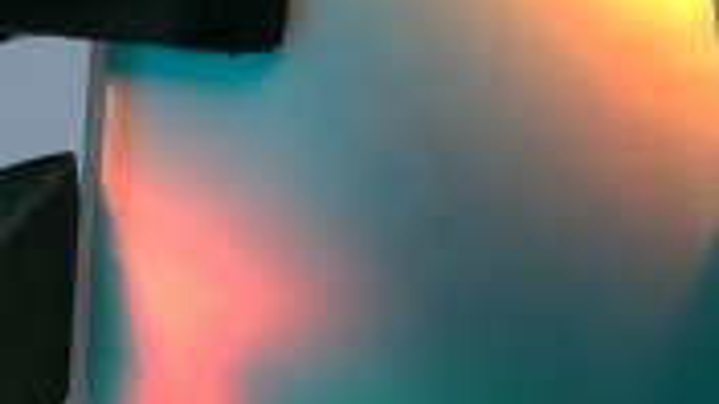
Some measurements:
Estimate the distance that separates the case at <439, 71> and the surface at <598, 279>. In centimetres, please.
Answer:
2.6cm.
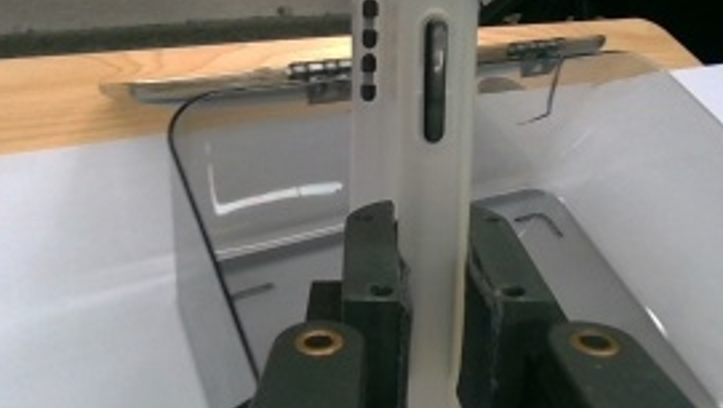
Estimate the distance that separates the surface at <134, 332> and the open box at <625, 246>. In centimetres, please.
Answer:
24.8cm.
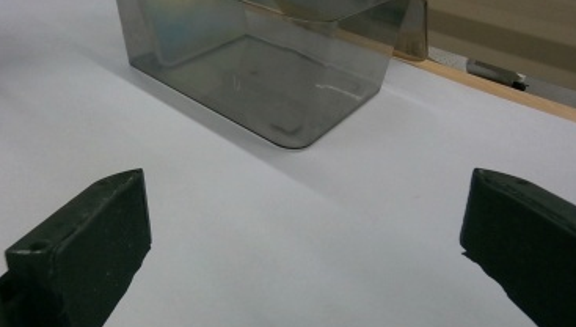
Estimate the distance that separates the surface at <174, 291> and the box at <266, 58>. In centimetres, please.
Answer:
15.5cm.
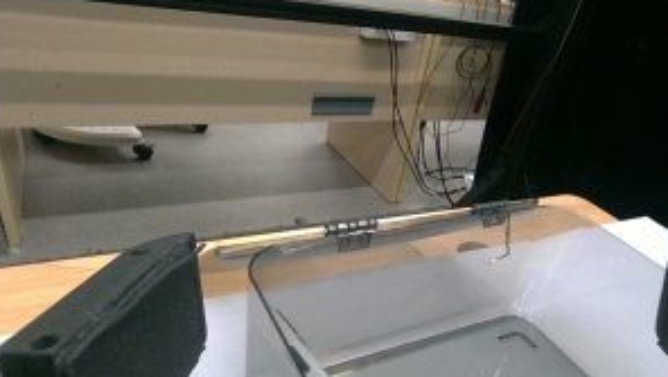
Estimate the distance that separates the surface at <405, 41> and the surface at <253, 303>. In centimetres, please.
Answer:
138.4cm.
